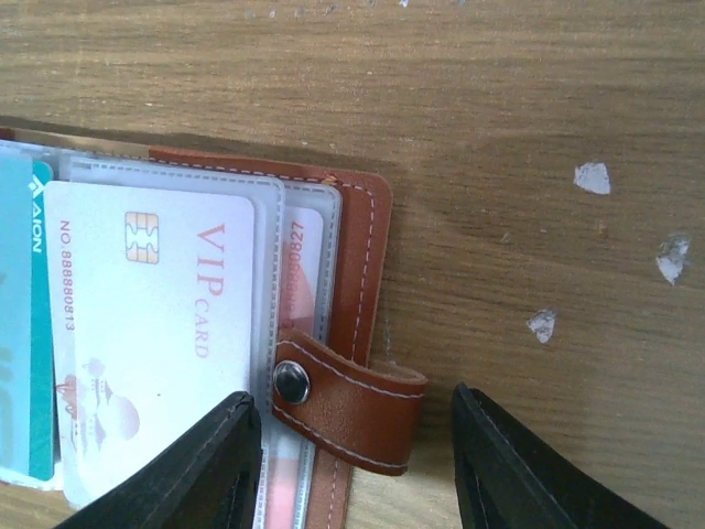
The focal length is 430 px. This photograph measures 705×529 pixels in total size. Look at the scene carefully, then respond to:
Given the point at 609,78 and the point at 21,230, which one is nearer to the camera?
the point at 609,78

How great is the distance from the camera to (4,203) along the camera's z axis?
4.17 inches

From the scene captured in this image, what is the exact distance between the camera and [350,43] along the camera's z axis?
9.1 cm

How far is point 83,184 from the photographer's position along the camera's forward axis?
98 mm

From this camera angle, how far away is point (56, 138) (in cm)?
11.2

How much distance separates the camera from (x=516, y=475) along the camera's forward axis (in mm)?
62

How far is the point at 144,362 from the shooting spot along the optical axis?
0.101 meters

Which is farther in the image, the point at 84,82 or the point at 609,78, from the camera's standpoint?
the point at 84,82

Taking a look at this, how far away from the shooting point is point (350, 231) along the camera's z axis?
0.298 feet

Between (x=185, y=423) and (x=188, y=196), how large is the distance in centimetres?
5.3

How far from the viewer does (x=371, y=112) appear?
9.2cm

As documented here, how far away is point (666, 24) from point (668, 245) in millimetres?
40

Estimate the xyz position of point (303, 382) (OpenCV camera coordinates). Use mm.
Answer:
(-10, 24, 89)

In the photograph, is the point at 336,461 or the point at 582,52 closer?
the point at 582,52

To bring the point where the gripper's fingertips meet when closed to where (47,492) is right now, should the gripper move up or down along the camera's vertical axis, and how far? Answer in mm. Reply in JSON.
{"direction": "down", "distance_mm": 37}

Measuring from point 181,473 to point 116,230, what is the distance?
60mm

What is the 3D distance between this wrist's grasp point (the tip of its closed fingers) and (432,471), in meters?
0.024

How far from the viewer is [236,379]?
0.314 feet

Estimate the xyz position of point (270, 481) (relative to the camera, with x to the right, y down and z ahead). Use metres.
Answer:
(-0.020, 0.050, 0.100)

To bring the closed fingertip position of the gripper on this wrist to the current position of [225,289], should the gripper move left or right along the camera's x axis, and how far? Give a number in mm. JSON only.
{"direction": "left", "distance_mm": 28}

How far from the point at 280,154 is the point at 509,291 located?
59mm

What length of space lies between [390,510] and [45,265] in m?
0.104

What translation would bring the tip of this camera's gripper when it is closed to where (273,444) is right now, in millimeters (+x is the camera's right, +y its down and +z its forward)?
(-19, 8, 3)

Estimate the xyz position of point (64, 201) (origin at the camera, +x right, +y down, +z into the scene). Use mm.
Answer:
(-68, -15, 100)
